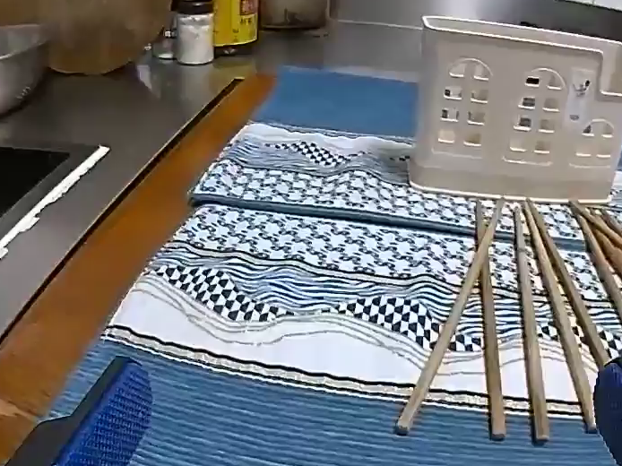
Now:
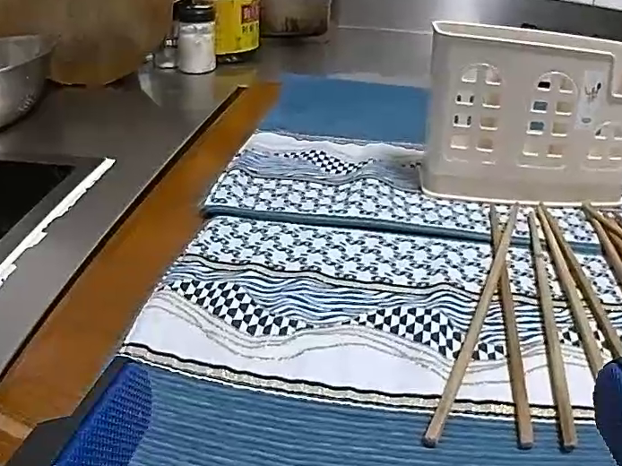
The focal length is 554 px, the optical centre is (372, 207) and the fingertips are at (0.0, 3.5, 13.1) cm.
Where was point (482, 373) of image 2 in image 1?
[458, 364]
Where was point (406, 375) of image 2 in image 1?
[382, 364]
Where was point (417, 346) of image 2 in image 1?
[394, 335]
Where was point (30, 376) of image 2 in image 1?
[16, 357]
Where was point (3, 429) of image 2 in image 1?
out of view
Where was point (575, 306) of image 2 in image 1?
[556, 301]
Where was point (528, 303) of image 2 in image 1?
[508, 296]
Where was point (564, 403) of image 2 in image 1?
[538, 396]
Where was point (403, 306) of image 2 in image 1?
[384, 296]
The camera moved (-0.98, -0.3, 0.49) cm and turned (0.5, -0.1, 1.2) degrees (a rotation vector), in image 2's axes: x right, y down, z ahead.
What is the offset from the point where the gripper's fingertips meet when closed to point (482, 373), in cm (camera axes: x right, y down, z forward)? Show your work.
In image 1: (458, 364)
Lens distortion: too large to triangulate
Depth by eye ≈ 30.1 cm
Right of the camera ≈ 6.2 cm
Down from the camera ≈ 9.4 cm
Offset = (right, down, depth) - fingertips = (6.2, 9.4, 30.1) - (0.0, 3.5, 13.1) = (6.2, 5.9, 17.0) cm
Between the fingers? no
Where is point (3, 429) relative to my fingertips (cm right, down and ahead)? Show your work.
In image 1: out of view, so can't triangulate
Depth by eye ≈ 23.3 cm
Right of the camera ≈ -20.0 cm
Down from the camera ≈ 12.0 cm
Offset = (right, down, depth) - fingertips = (-20.0, 12.0, 23.3) - (0.0, 3.5, 13.1) = (-20.0, 8.5, 10.2) cm
Between the fingers? no
